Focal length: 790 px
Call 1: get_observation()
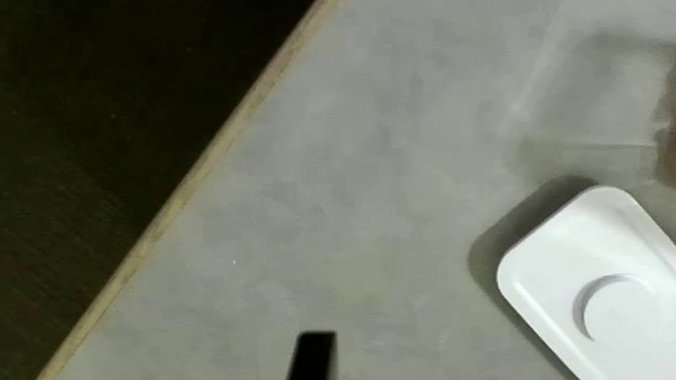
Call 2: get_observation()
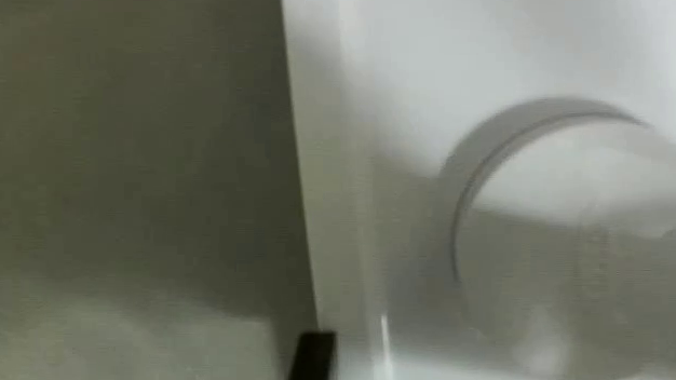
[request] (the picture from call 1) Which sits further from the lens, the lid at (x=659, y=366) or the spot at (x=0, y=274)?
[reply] It would be the spot at (x=0, y=274).
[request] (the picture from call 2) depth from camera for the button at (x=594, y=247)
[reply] That's 143 mm.
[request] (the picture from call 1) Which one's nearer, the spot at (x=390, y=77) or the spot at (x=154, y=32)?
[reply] The spot at (x=390, y=77) is nearer.
